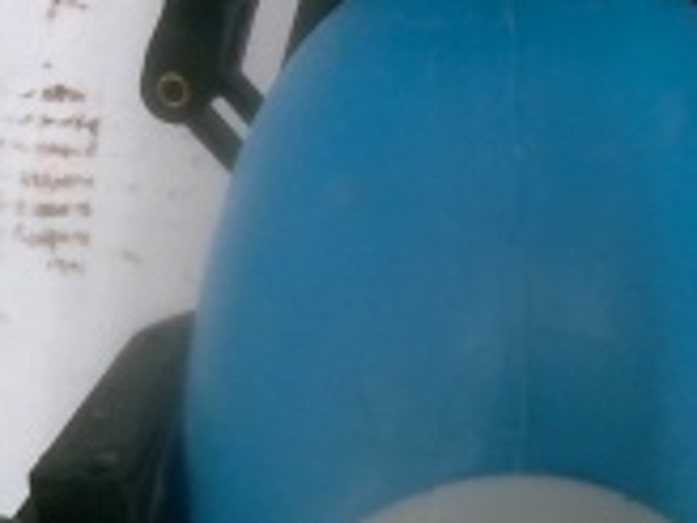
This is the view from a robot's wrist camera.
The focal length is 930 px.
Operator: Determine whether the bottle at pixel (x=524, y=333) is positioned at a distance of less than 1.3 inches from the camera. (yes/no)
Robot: No
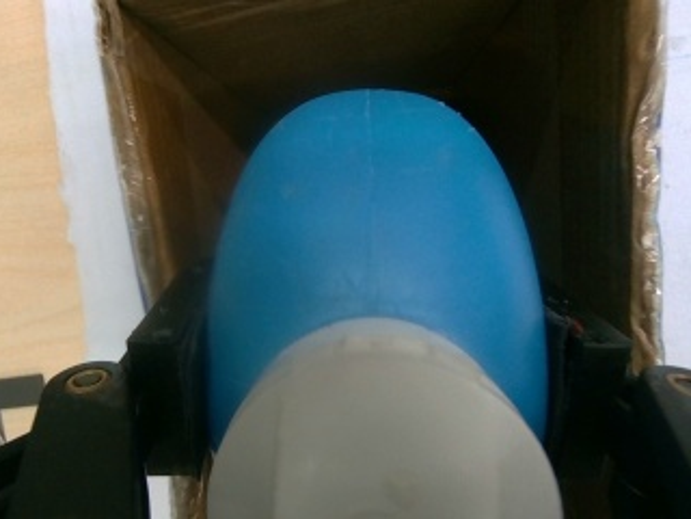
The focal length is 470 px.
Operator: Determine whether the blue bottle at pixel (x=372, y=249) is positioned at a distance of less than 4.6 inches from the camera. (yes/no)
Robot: Yes
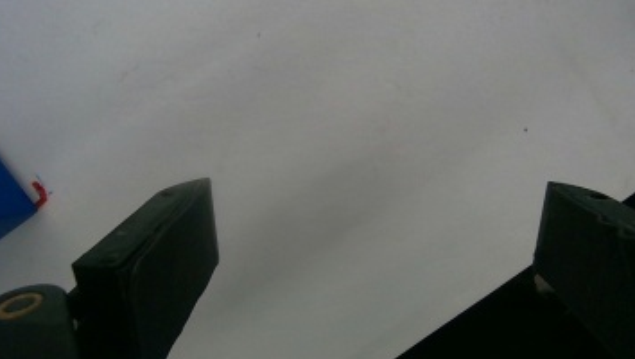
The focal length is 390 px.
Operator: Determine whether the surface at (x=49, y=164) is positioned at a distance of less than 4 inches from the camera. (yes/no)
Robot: No
